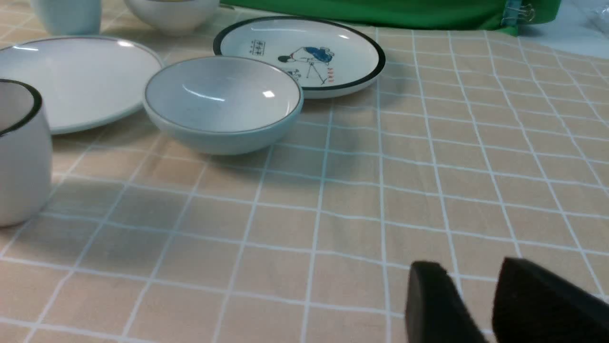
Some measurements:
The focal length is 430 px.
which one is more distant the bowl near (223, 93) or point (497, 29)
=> That would be point (497, 29).
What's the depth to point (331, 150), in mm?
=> 380mm or so.
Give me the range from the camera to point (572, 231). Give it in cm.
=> I'd estimate 32.9cm.
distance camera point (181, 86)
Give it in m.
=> Approximately 0.381m.
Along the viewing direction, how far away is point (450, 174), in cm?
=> Approximately 37.0cm.
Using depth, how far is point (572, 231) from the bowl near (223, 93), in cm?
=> Roughly 31.7cm.
